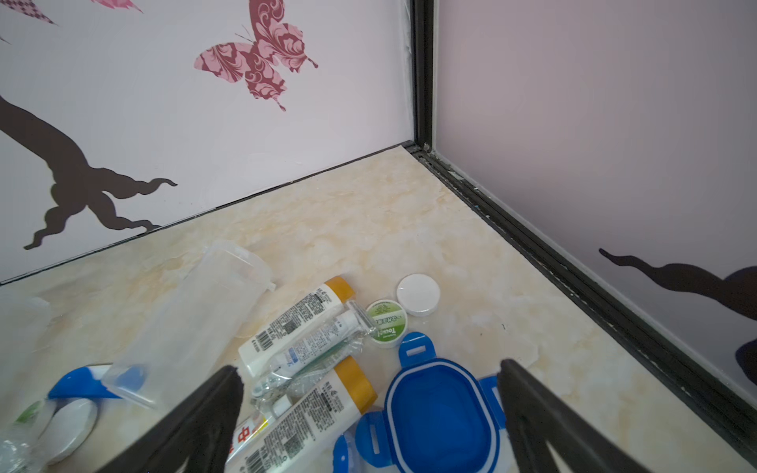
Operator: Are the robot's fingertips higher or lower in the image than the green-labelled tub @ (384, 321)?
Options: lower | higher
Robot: lower
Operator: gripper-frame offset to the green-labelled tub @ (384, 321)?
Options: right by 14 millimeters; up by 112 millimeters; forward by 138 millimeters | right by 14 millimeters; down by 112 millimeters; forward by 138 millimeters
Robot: right by 14 millimeters; down by 112 millimeters; forward by 138 millimeters
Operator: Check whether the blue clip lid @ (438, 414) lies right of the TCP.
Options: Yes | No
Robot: Yes
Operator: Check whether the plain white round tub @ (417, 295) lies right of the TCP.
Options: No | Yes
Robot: Yes
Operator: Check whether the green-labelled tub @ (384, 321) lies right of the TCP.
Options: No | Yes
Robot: Yes
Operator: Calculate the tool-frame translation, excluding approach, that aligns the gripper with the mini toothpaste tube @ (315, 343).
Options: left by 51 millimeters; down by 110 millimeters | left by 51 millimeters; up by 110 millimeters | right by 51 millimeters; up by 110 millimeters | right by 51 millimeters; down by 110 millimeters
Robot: left by 51 millimeters; down by 110 millimeters
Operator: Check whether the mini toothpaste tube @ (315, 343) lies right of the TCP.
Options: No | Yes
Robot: No
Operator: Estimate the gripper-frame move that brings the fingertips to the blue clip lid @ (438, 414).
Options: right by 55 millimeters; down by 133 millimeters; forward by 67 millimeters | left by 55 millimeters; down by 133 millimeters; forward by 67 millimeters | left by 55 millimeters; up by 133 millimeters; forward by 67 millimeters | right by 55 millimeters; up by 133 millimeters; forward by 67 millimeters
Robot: right by 55 millimeters; down by 133 millimeters; forward by 67 millimeters
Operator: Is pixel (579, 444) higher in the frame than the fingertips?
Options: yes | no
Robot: no
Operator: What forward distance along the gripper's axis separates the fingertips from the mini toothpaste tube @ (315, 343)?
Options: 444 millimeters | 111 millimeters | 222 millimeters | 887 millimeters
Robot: 111 millimeters
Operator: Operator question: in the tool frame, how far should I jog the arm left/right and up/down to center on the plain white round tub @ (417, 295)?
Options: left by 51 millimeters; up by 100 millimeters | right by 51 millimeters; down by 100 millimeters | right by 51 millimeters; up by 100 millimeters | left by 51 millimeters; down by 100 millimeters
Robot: right by 51 millimeters; down by 100 millimeters
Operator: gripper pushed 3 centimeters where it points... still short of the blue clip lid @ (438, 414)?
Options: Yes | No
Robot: Yes
